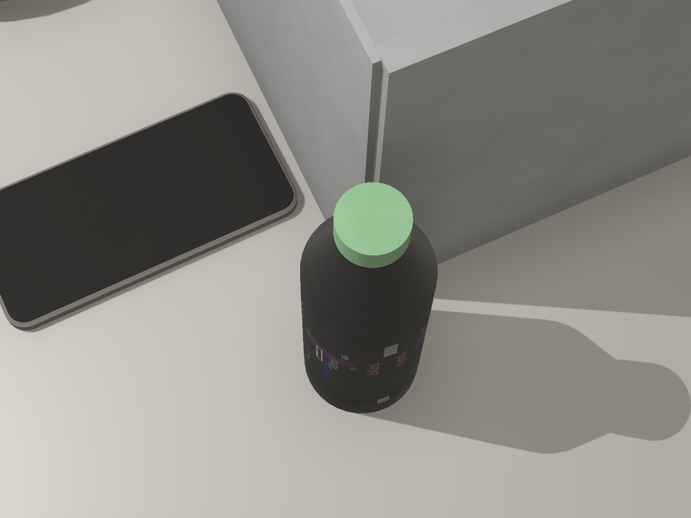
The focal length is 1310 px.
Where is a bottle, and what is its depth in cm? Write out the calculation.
Location: (366, 299)
Edge pixels: (301, 297), (432, 297)
Span in pixels = 432 - 301 = 131 px
Real span ≈ 5.4 cm
Depth = focal length × real span / span in pixels = 1310 × 5.4 / 131 = 54.0 cm
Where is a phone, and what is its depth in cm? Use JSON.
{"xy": [137, 208], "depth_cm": 67.9}
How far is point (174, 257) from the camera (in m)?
0.669
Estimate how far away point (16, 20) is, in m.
0.728
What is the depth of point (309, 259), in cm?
53.6
